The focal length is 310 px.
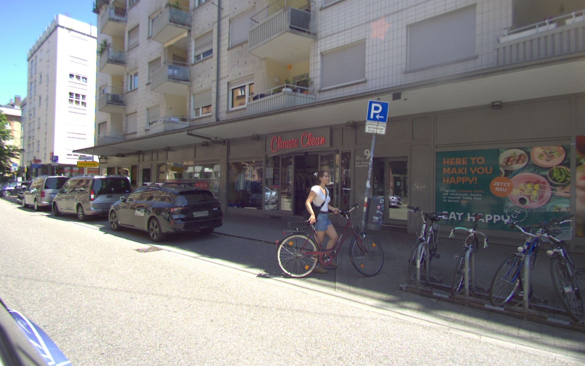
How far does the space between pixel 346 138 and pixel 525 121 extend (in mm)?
4749

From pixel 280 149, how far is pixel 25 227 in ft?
30.3

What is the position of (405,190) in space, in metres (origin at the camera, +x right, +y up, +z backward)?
(4.27, -0.29, -11.98)

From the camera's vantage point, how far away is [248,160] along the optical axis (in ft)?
44.5

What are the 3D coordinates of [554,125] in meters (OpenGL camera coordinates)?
(5.84, 1.25, -7.09)

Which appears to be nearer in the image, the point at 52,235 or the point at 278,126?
the point at 52,235

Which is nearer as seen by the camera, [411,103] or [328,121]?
[411,103]

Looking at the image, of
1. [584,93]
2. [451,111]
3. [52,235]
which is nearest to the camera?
[584,93]

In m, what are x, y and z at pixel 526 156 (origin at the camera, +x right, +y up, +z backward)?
(5.42, 0.59, -7.39)

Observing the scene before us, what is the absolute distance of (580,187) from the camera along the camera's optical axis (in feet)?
22.2

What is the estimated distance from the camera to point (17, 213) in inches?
624

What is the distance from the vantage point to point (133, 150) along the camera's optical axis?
1946cm

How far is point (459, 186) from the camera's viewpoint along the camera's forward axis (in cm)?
829

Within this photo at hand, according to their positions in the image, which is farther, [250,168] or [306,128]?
[250,168]

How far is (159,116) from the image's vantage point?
1810 cm

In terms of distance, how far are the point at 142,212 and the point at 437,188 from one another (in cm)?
806

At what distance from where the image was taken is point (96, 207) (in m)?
11.9

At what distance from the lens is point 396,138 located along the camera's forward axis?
946 centimetres

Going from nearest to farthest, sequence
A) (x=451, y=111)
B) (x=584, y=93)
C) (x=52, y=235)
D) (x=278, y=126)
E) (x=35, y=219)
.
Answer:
1. (x=584, y=93)
2. (x=451, y=111)
3. (x=52, y=235)
4. (x=278, y=126)
5. (x=35, y=219)

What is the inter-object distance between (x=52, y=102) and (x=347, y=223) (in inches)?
1646

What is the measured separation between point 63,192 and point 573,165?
17.5 metres

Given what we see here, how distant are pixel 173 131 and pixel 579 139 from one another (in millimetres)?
14876

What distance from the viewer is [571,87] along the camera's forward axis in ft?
22.0
